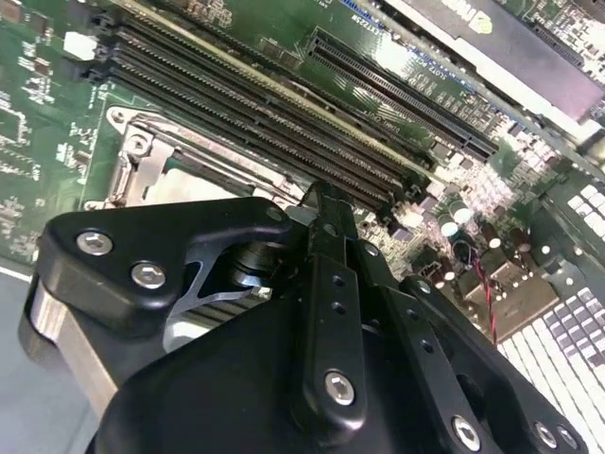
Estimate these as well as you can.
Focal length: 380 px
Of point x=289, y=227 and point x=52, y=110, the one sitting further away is point x=52, y=110.
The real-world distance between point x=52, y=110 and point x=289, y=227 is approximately 12.6 cm.
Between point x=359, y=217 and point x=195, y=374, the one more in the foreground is point x=195, y=374.
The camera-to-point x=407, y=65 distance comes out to 14.6 cm.
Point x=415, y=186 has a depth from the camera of 16.4 cm.
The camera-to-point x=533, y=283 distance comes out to 18.6 cm.
